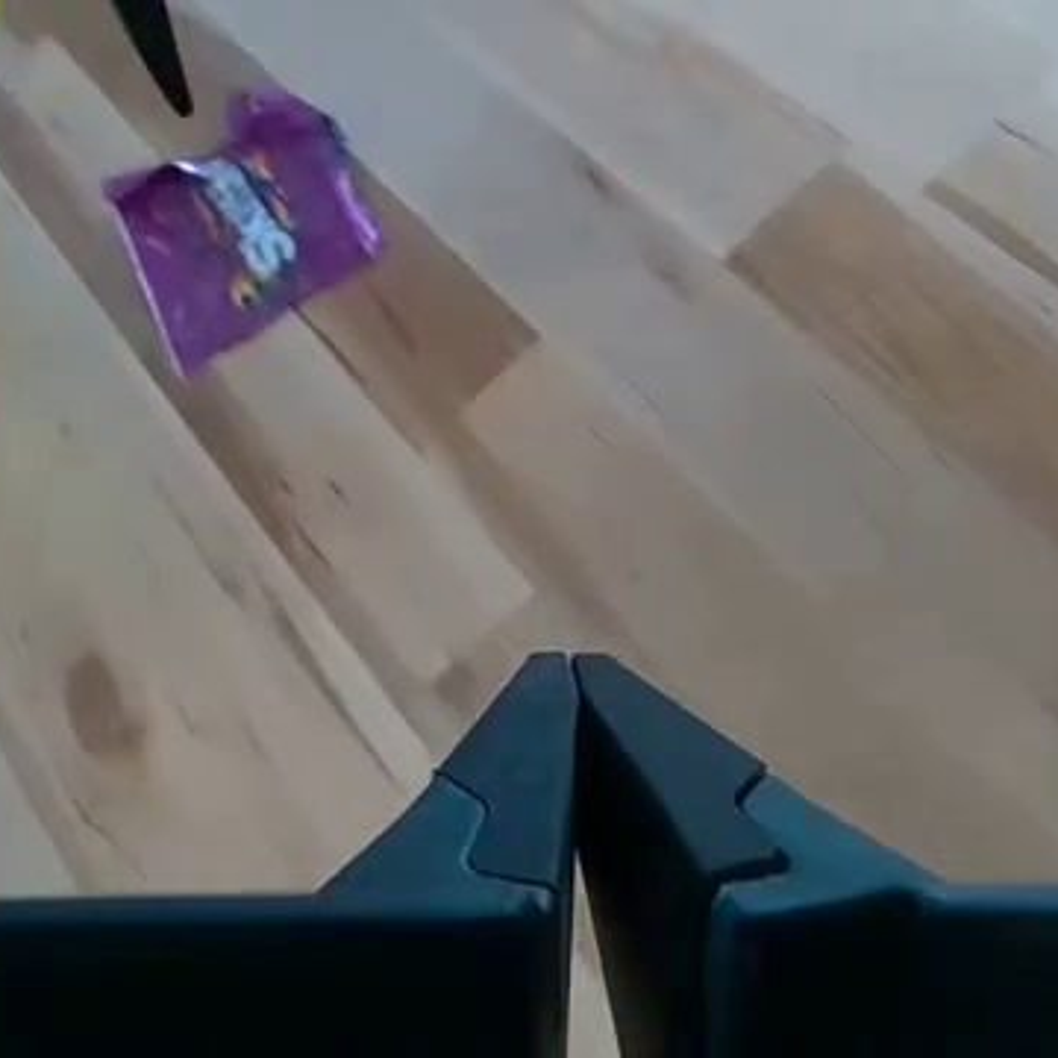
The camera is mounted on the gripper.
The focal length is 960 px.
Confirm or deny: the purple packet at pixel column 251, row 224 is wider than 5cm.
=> yes
